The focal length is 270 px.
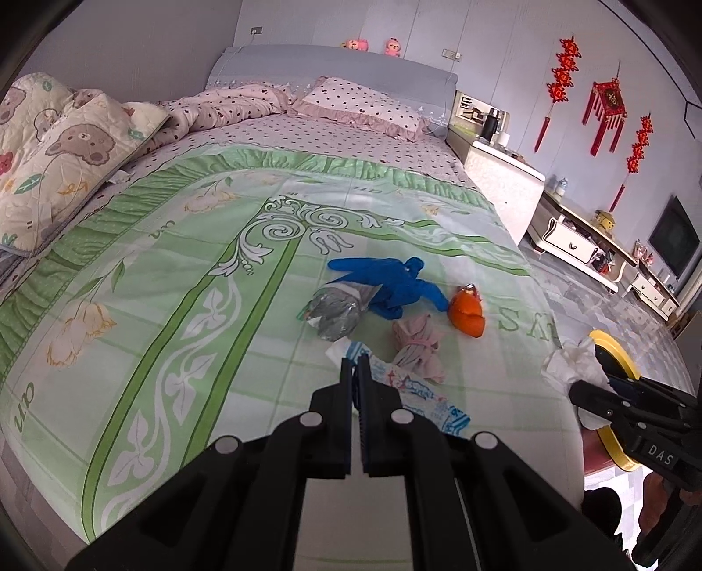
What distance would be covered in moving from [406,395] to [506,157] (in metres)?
1.37

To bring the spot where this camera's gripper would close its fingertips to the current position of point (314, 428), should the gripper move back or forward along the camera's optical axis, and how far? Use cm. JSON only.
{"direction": "back", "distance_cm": 5.8}

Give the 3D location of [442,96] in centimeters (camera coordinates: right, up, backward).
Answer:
(66.5, 148.2, -147.8)

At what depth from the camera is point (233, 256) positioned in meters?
0.35

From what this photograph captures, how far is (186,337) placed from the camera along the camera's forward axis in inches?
9.49

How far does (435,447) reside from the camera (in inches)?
2.47

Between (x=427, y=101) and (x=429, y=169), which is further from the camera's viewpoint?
(x=427, y=101)

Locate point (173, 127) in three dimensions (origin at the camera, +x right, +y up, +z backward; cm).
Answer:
(-70.3, 68.0, -73.1)

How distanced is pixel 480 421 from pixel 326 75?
209.6cm

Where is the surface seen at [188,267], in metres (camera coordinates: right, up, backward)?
(-0.216, 0.042, -0.312)

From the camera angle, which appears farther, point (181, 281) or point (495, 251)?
point (495, 251)

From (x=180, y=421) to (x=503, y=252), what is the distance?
1.879 ft

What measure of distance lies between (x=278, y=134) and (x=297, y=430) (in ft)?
3.74

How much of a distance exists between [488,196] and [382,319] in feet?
3.87

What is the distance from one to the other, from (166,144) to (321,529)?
3.823 feet

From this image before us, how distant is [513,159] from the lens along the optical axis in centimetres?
102.7

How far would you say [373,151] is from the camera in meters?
0.96

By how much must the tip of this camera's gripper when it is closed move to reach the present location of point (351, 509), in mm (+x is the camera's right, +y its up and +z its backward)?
(1, -125, -29)

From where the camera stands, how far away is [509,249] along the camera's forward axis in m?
0.50

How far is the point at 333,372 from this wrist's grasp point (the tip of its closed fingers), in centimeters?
12.6

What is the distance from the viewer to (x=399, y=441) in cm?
7.1

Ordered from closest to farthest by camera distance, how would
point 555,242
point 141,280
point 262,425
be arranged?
1. point 262,425
2. point 141,280
3. point 555,242

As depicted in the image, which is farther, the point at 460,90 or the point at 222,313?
the point at 460,90

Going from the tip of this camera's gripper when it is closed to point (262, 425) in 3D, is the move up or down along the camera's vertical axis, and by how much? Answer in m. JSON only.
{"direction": "down", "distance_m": 0.070}

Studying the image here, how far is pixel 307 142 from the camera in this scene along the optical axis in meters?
0.92

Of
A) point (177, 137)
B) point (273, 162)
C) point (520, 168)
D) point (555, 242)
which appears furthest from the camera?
point (555, 242)

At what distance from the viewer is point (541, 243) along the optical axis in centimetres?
170.7
